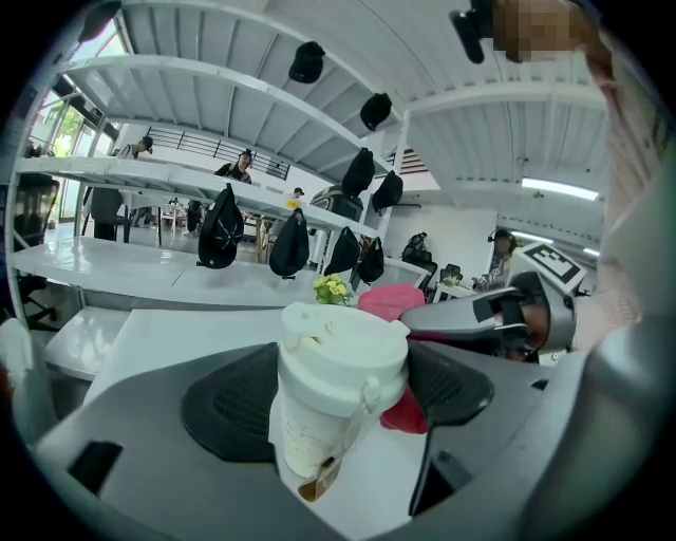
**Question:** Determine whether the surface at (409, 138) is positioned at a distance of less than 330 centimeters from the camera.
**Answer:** Yep.

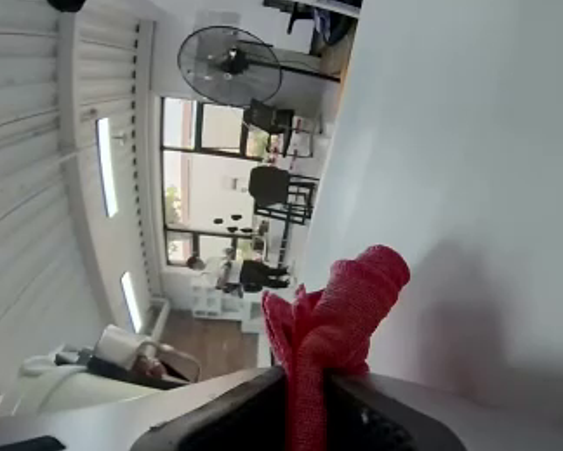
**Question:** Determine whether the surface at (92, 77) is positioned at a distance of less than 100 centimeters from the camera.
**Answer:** Nope.

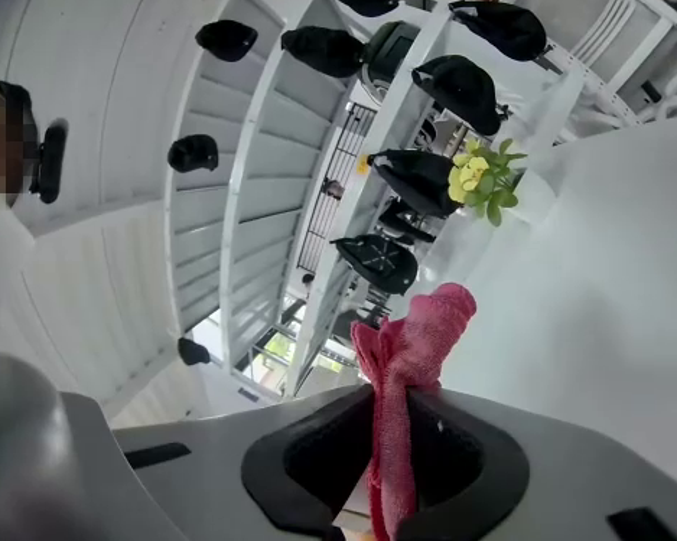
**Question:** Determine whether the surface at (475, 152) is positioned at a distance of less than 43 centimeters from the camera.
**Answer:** Yep.

